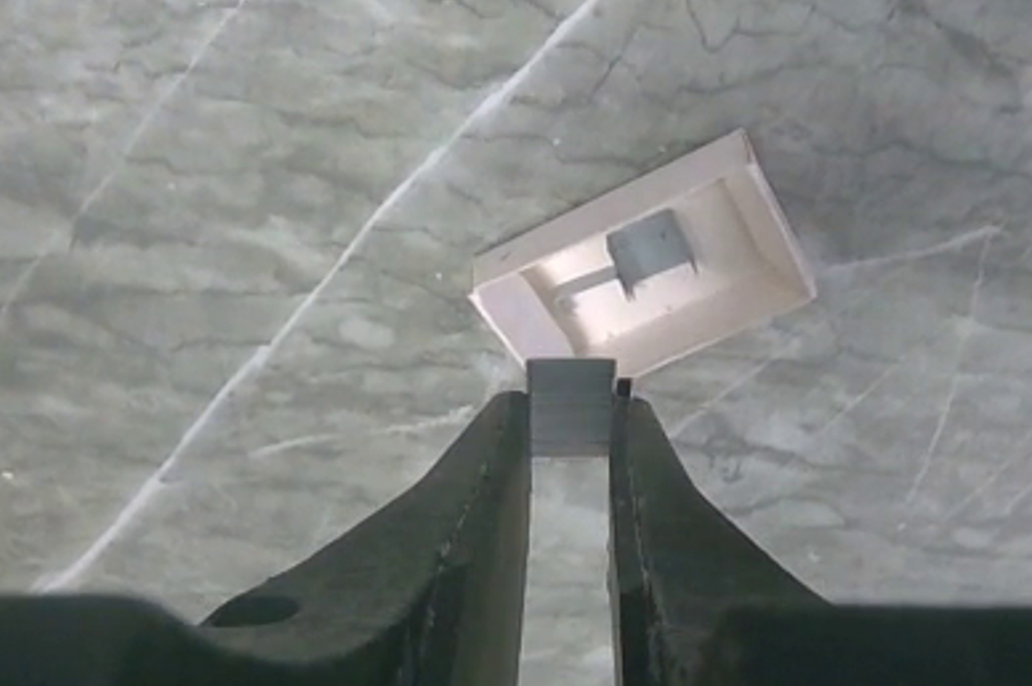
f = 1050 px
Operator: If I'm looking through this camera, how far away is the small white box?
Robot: 19.1 centimetres from the camera.
